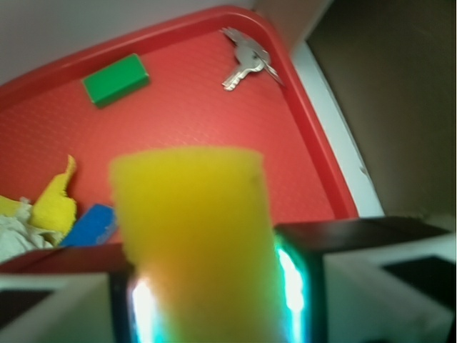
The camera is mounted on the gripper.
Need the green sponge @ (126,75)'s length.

Maybe 6.4 cm.

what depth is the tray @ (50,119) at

Roughly 23.8 cm from the viewpoint.

